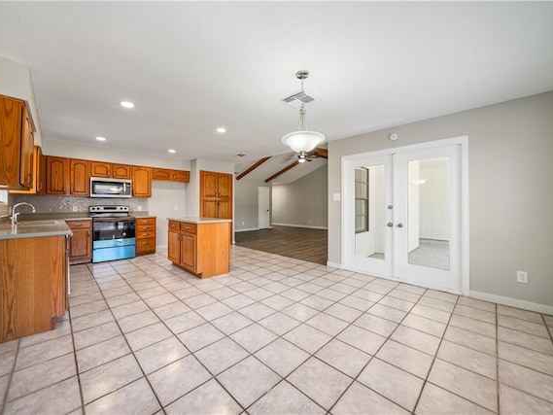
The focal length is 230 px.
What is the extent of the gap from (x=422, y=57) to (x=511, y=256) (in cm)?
254

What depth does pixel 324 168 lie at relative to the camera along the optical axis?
10903 millimetres

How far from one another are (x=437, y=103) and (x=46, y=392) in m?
4.42

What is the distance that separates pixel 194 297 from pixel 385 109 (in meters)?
3.43

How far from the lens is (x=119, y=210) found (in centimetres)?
509

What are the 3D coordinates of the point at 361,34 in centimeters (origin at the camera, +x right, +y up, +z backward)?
(60, 125, -170)

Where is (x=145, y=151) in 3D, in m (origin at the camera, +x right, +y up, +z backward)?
(-3.08, 1.32, -5.25)

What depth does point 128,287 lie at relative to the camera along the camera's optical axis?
10.4ft

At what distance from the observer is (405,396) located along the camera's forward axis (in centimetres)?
148

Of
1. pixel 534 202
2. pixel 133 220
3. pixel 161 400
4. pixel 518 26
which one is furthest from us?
pixel 133 220

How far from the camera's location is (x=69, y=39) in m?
1.68

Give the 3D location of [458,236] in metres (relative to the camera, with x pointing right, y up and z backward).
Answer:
(2.41, -0.39, -3.19)

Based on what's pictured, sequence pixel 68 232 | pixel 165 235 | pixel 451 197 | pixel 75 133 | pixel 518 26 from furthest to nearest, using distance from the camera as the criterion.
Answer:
pixel 165 235 → pixel 75 133 → pixel 451 197 → pixel 68 232 → pixel 518 26

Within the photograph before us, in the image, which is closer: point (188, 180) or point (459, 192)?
point (459, 192)

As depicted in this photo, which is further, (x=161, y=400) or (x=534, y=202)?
(x=534, y=202)

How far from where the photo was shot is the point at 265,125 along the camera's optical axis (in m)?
3.68

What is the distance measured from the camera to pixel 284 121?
350cm

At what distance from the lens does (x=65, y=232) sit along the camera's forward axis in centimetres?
216

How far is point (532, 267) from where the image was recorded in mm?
2731

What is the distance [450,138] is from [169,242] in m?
4.79

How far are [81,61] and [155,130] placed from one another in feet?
6.23

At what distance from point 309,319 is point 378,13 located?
2.60m

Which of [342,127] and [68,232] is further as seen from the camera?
[342,127]
